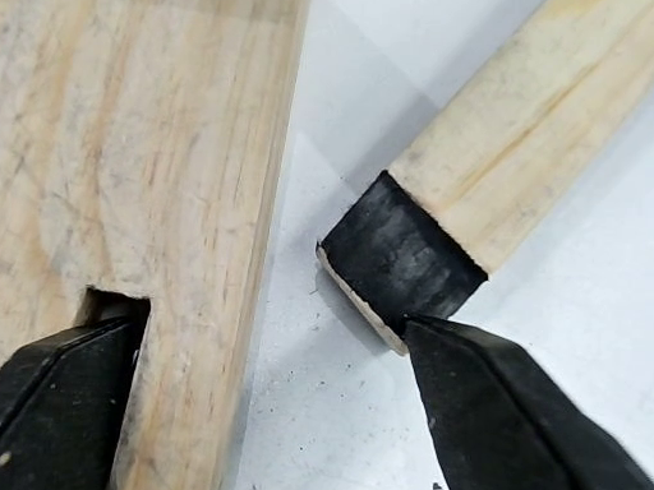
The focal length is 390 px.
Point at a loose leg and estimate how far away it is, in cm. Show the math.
Pixel: (507, 163)
Edge pixels: (461, 91), (566, 190)
Apparent span = sqrt((566 - 461)**2 + (190 - 91)**2) = 144 px
True span ~ 3.5 cm
Distance from the camera = focal length * true span / apparent span = 390 * 3.5 / 144 = 9.5 cm
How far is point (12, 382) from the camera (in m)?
0.06
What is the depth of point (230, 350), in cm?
8.8
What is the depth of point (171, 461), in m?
0.08
